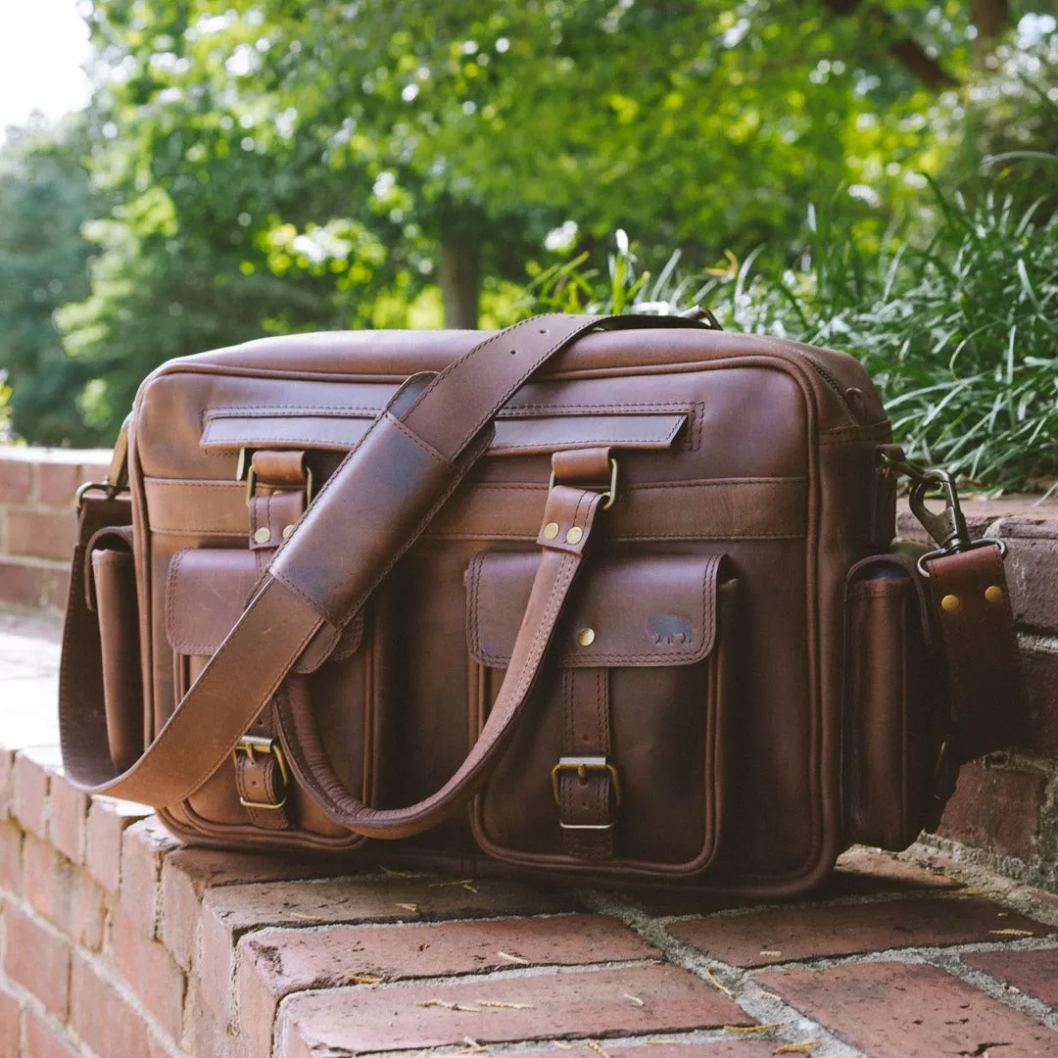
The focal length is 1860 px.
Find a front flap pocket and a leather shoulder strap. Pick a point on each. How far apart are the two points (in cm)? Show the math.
Front flap pocket: pixel (609, 713), depth ≈ 92.0 cm
Leather shoulder strap: pixel (318, 562), depth ≈ 95.0 cm
Difference across the image ≈ 16.5 cm
Depth difference = 95.0 - 92.0 = 3.0 cm
Straight-line distance = √(difference across the image² + depth difference²) = √(16.5² + 3.0²) = 16.8 cm
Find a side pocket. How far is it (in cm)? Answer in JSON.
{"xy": [888, 705], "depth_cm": 91.3}
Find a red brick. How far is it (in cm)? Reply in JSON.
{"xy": [846, 930], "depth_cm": 92.1}
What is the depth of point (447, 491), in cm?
95.7
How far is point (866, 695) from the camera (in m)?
0.92
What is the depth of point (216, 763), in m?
0.98
